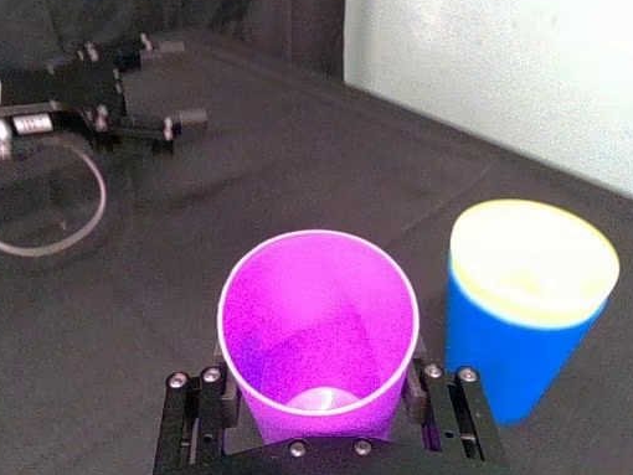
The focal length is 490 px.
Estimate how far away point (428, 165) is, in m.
0.433
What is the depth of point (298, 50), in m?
0.867
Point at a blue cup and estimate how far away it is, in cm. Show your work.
Location: (518, 359)
Edge pixels: (448, 256), (576, 346)
Span in the image = √((576 − 448)² + (346 − 256)²) = 156 px
Actual span ≈ 6.0 cm
Depth = focal length × actual span ÷ span in the image = 490 × 6.0 ÷ 156 = 18.8 cm
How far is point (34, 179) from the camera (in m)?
0.435
